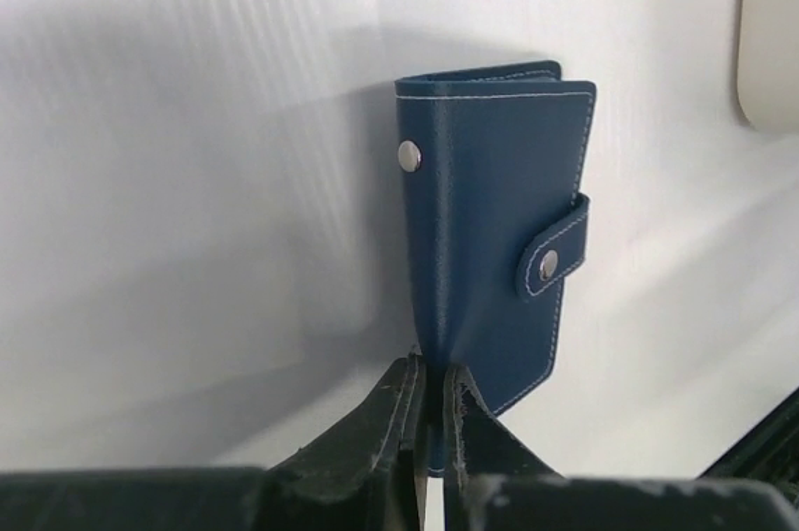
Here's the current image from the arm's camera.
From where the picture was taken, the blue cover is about 14.5 centimetres away.
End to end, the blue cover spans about 10.7 centimetres.
